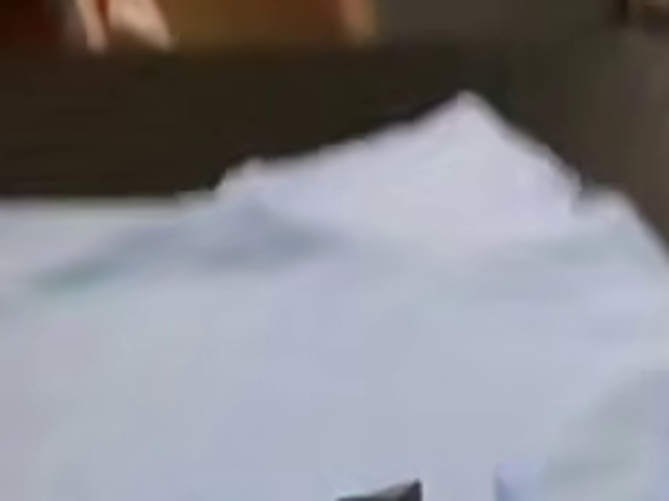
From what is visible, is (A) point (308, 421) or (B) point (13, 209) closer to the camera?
(A) point (308, 421)

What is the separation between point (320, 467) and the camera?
0.374m

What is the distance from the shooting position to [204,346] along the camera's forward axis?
455 millimetres

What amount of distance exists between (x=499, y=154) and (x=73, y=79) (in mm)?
366

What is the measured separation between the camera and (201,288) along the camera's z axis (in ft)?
1.621

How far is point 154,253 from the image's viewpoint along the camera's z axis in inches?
20.81

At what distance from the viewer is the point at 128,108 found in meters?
0.699

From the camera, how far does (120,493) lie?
0.386m

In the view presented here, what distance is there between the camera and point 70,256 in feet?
1.776

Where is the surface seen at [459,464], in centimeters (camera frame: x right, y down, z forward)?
(4.7, 8.1, 35.8)

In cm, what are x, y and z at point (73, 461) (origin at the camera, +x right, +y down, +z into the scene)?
(-9.9, 8.4, 40.7)

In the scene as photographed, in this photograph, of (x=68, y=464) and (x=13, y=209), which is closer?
(x=68, y=464)

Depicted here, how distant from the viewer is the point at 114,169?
0.625 meters

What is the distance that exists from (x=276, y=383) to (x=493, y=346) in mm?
94

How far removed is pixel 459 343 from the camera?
417mm

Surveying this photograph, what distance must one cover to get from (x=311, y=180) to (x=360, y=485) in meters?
0.231

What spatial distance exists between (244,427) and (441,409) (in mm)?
80

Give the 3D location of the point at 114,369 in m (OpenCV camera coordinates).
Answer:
(-0.094, 0.053, 0.455)

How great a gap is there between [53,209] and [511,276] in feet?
0.923

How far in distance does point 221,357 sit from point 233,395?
0.030 m
